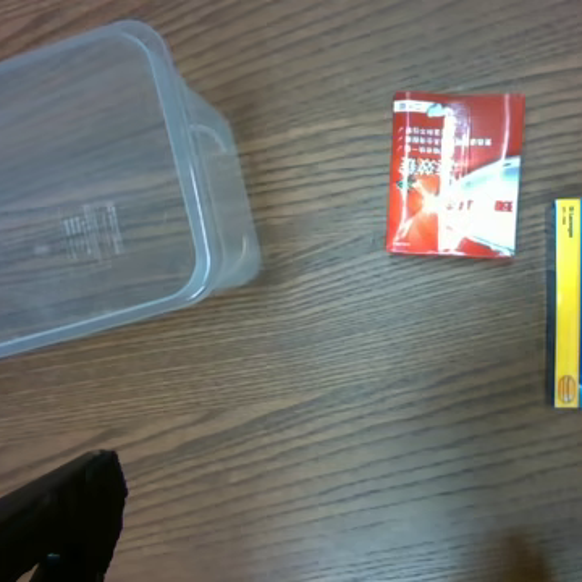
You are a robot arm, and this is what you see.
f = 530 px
Input: To move the container at pixel [52, 215] closer to the middle of the picture, which way would it have to go, right or left?
(a) left
(b) right
Output: b
Input: With x growing to the right, is centre_x minus the red box at pixel [458, 131]'s x less than zero?
(a) no
(b) yes
Output: b
